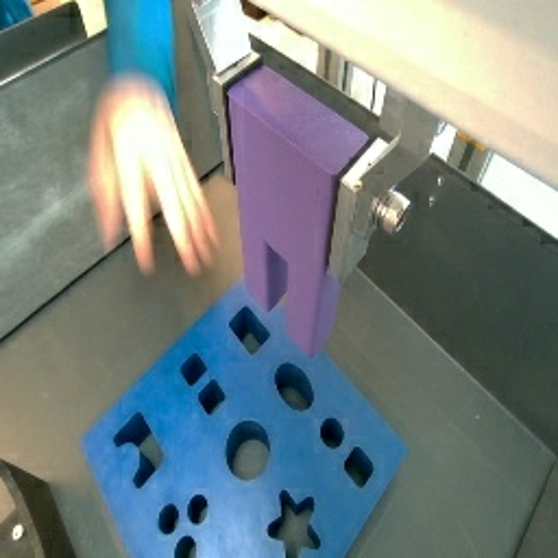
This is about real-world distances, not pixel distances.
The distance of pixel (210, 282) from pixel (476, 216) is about 32.3 cm.
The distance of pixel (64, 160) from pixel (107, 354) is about 22.0 cm.
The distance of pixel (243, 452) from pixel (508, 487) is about 27.8 cm.
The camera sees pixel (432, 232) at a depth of 36.6 cm.
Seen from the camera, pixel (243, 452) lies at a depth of 36.6 cm.
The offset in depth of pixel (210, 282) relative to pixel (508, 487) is 12.6 cm.
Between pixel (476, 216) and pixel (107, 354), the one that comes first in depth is pixel (476, 216).
